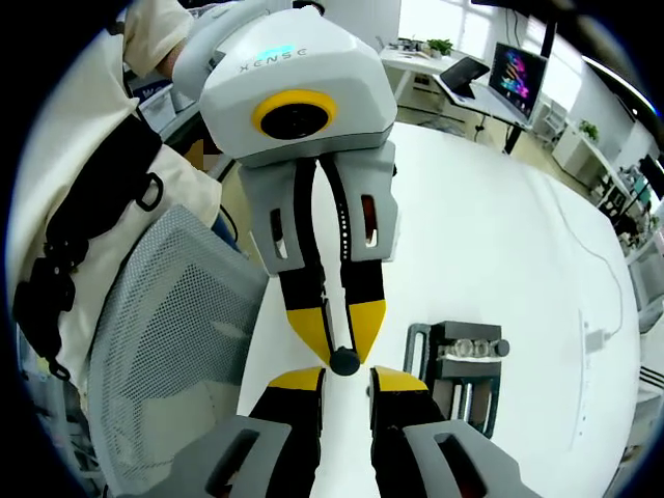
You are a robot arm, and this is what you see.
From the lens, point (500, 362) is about 7.1in away.
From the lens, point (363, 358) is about 5.0in away.
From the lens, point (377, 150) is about 4.0in away.
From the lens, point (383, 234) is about 4.4in away.
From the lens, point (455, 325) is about 8.1in away.
